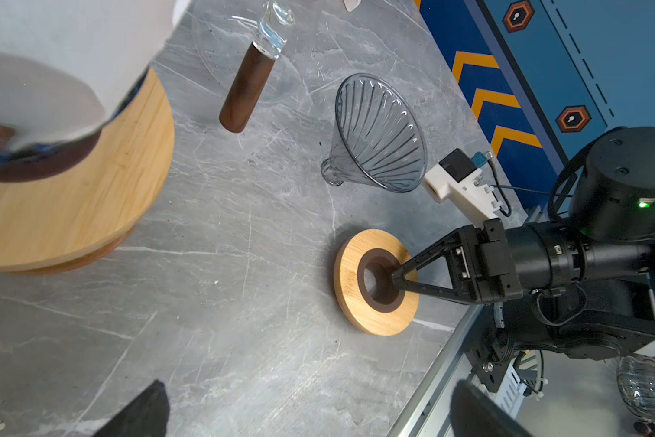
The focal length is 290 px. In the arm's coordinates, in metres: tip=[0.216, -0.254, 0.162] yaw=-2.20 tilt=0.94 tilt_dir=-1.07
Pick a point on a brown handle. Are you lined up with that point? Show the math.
Brown handle: at (254, 71)
Spot straight below the gripper: (205, 370)
Offset right in the image ≈ -0.005 m (measured in the arm's xy plane; from this camera angle, the point appears right of the landing spot)
Offset up in the image ≈ 0.193 m
Image right, in the arm's axes = (cos(yaw), sin(yaw)) = (cos(-2.20), sin(-2.20)) = (-0.589, -0.808)
Image up, in the arm's axes = (-sin(yaw), cos(yaw)) = (0.808, -0.589)
Move = offset right × image right + offset up × image up = -0.005 × (-0.589, -0.808) + 0.193 × (0.808, -0.589) = (0.159, -0.110) m
Goal = tip + move = (0.216, -0.254) + (0.159, -0.110) = (0.375, -0.364) m
Length of the move = √(0.159² + (-0.110)²) = 0.193 m
Lined up (within 0.02 m)? 0.193 ≥ 0.02, so no
